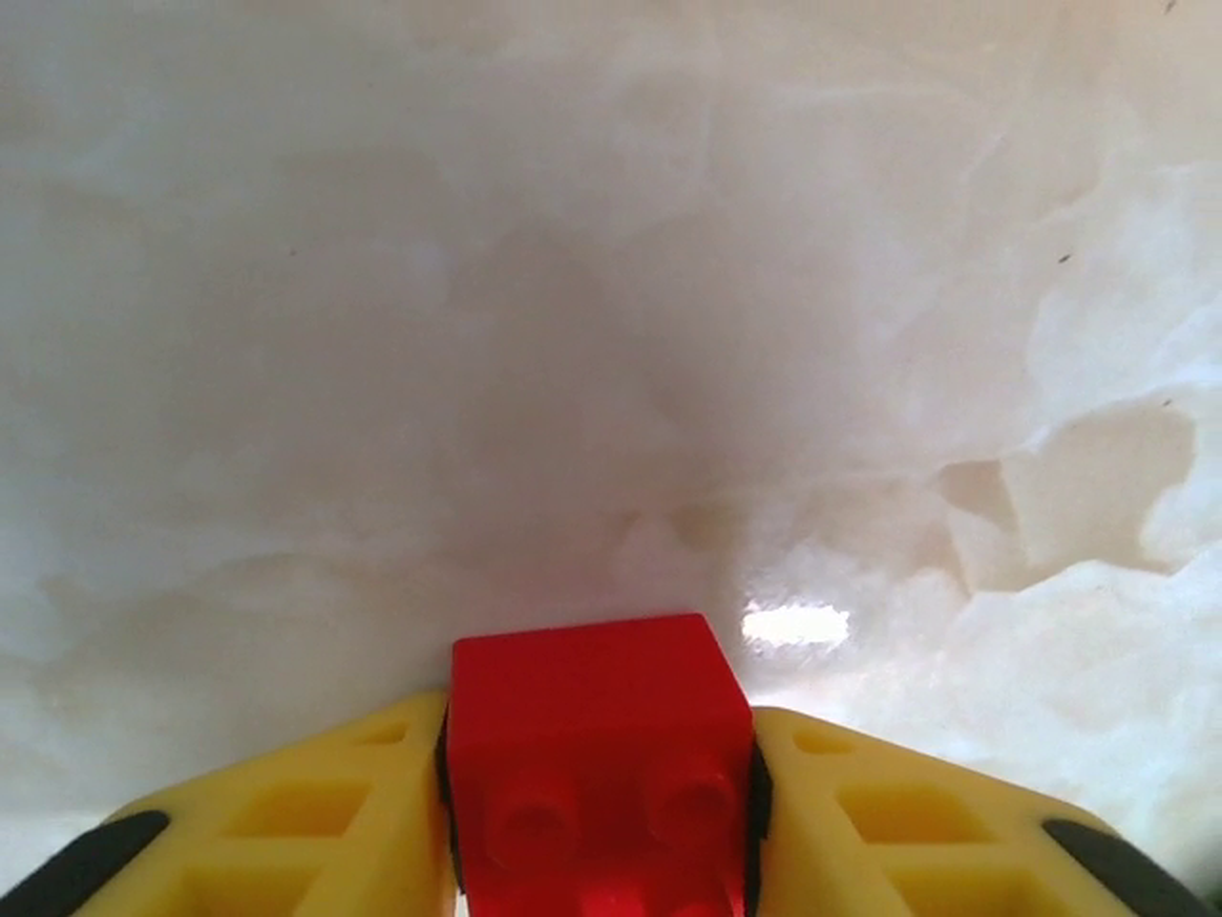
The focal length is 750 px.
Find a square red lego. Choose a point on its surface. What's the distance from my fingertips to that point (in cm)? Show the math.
Where the fingertips would meet: pixel (604, 739), depth: about 9.4 cm
Square red lego: pixel (600, 740), depth: about 7.5 cm
Ahead = object depth - fingertip depth = 7.5 - 9.4 = -1.9 cm
Right of the fingertips: about -0.1 cm
Down from the fingertips: about -0.7 cm
Straight-line distance = sqrt(ahead^2 + right^2 + down^2) = sqrt((-1.9)^2 + (-0.1)^2 + (-0.7)^2) = 2.0 cm
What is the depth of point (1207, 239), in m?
0.094
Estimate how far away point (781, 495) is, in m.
0.094
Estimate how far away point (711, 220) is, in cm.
8.1
